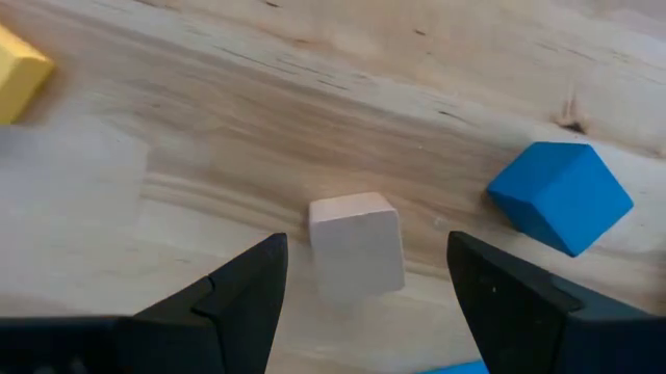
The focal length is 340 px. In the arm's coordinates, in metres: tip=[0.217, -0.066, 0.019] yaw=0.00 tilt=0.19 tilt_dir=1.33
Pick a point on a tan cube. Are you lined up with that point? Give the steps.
Tan cube: pixel (355, 246)
Going straight down, the gripper lands at: (369, 237)
Offset right in the picture: about -0.004 m
Offset up in the picture: about -0.004 m
Picture right, in the arm's axes = (cos(yaw), sin(yaw)) = (cos(0.00), sin(0.00)) = (1.000, 0.000)
Picture up, in the arm's axes = (-sin(yaw), cos(yaw)) = (0.000, 1.000)
Move = offset right * picture right + offset up * picture up = -0.004 * (1.000, 0.000) + (-0.004) * (0.000, 1.000) = (-0.004, -0.004) m
Goal = tip + move = (0.217, -0.066) + (-0.004, -0.004) = (0.213, -0.070) m
Length of the move = sqrt((-0.004)^2 + (-0.004)^2) = 0.006 m
Lined up (within 0.02 m)? 0.006 < 0.02, so yes
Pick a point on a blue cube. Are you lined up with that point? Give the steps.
Blue cube: pixel (563, 195)
Going straight down, the gripper lands at: (369, 237)
Offset right in the picture: about 0.068 m
Offset up in the picture: about 0.014 m
Picture right, in the arm's axes = (cos(yaw), sin(yaw)) = (cos(0.00), sin(0.00)) = (1.000, 0.000)
Picture up, in the arm's axes = (-sin(yaw), cos(yaw)) = (0.000, 1.000)
Move = offset right * picture right + offset up * picture up = 0.068 * (1.000, 0.000) + 0.014 * (0.000, 1.000) = (0.068, 0.014) m
Goal = tip + move = (0.217, -0.066) + (0.068, 0.014) = (0.285, -0.052) m
Length of the move = sqrt(0.068^2 + 0.014^2) = 0.069 m
Lined up (within 0.02 m)? 0.069 >= 0.02, so no
